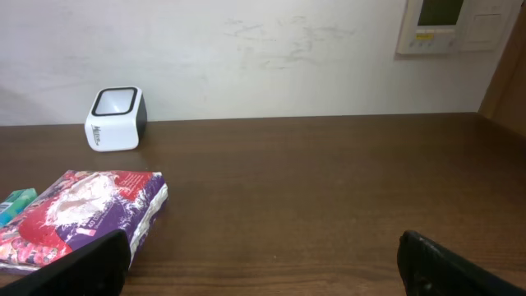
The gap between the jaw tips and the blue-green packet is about 346 mm.
